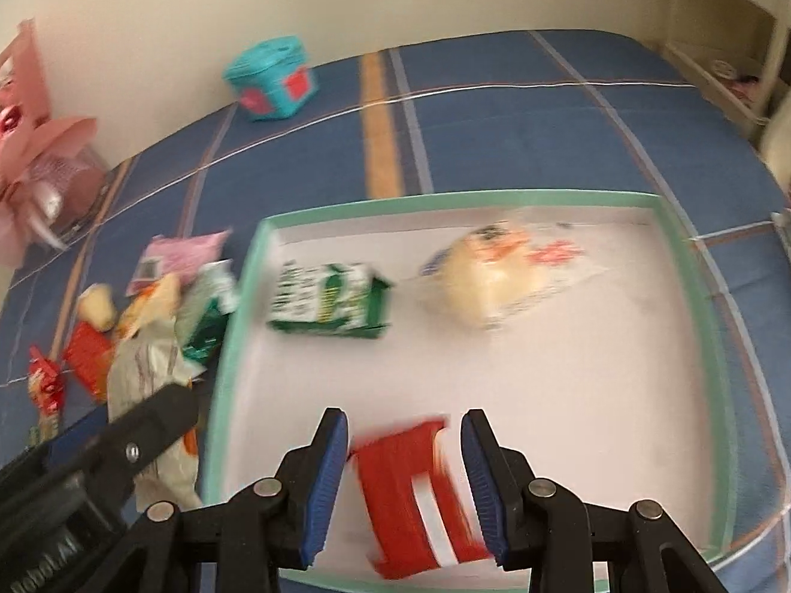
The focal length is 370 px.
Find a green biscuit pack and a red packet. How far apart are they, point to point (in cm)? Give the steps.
Green biscuit pack: pixel (338, 300), depth ≈ 21.2 cm
Red packet: pixel (88, 351), depth ≈ 27.6 cm
Difference in the image plane ≈ 28.6 cm
Depth difference = 27.6 − 21.2 = 6.4 cm
Distance = √(difference in the image plane² + depth difference²) = √(28.6² + 6.4²) = 29.3 cm
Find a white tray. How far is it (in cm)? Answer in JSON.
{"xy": [604, 381], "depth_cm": 18.7}
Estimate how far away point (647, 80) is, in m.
0.30
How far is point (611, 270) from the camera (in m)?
0.21
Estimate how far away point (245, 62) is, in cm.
31.0
